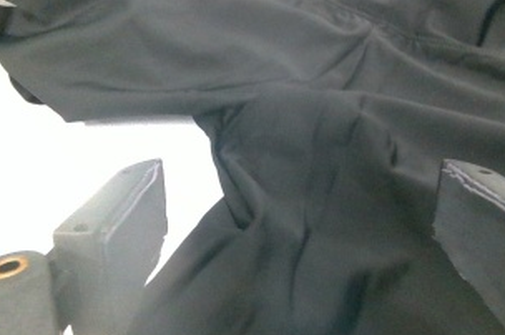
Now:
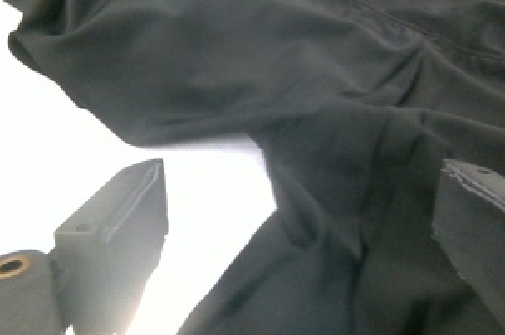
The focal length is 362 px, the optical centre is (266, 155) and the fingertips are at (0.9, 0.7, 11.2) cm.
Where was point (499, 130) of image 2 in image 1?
[438, 110]
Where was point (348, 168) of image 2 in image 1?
[290, 151]
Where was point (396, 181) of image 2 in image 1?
[338, 163]
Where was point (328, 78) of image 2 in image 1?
[275, 66]
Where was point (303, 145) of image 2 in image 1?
[246, 129]
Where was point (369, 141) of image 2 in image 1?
[311, 124]
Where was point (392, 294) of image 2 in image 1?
[332, 269]
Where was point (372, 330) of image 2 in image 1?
[312, 304]
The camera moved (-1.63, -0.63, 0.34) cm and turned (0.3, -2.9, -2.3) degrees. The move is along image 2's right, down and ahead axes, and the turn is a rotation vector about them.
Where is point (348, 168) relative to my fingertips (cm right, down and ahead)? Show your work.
Match in image 1: (290, 151)
Lens distortion: small
Without the rotation = (290, 151) rotated by (-0.3, 2.9, 2.3) degrees = (309, 154)
Disparity in x = 309 - 348 = -39 px
Pixels from centre = 309 - 266 = 43 px
Depth = (focal length * move right - pixels from centre * move ahead) / disparity = (362 * (-1.63) - 43 * 0.34) / (-39) = (-590.06 - 14.62) / (-39) = -604.68 / (-39) = 15.5 cm
Right of the camera = (x - centre x) * depth / focal length = (348 - 266) * 15.5 / 362 = 3.5 cm
Down from the camera = (y - centre y) * depth / focal length = (168 - 155) * 15.5 / 362 = 0.6 cm
Offset = (right, down, depth) - fingertips = (3.5, 0.6, 15.5) - (0.9, 0.7, 11.2) = (2.6, -0.1, 4.3) cm
Between the fingers? no
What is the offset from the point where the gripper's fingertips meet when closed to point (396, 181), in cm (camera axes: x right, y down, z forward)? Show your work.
Match in image 1: (338, 163)
Lens distortion: small
Without the rotation = (338, 163) rotated by (-0.3, 2.9, 2.3) degrees = (357, 168)
Disparity in x = 357 - 396 = -39 px
Pixels from centre = 357 - 266 = 91 px
Depth = (focal length * move right - pixels from centre * move ahead) / disparity = (362 * (-1.63) - 91 * 0.34) / (-39) = (-590.06 - 30.94) / (-39) = -621 / (-39) = 15.9 cm
Right of the camera = (x - centre x) * depth / focal length = (396 - 266) * 15.9 / 362 = 5.7 cm
Down from the camera = (y - centre y) * depth / focal length = (181 - 155) * 15.9 / 362 = 1.1 cm
Offset = (right, down, depth) - fingertips = (5.7, 1.1, 15.9) - (0.9, 0.7, 11.2) = (4.8, 0.4, 4.7) cm
Between the fingers? no
